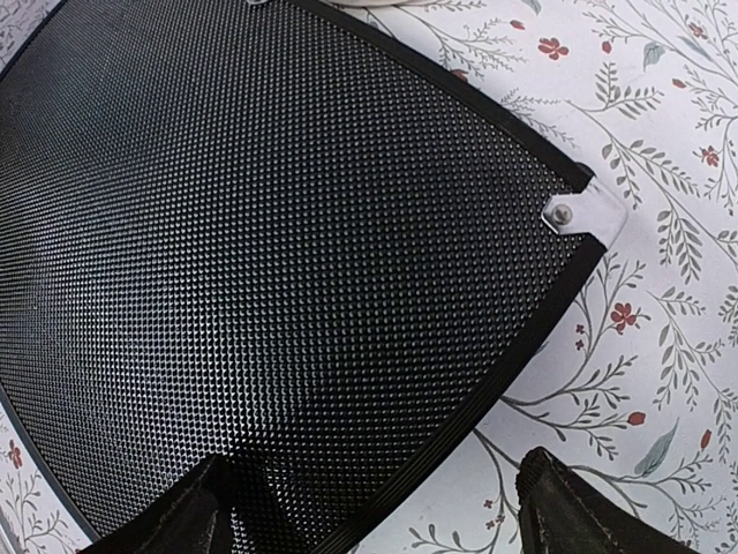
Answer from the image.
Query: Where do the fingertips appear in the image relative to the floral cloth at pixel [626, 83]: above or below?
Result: The fingertips appear below the floral cloth at pixel [626, 83] in the image.
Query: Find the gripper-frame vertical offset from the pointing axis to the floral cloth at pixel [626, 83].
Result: Just 0.111 m up.
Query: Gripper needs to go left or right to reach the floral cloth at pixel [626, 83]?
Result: I'd say right.
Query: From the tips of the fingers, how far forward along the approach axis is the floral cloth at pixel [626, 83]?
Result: Roughly 0.131 m.
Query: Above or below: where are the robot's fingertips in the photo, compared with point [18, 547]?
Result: In the photo, the robot's fingertips are above point [18, 547].
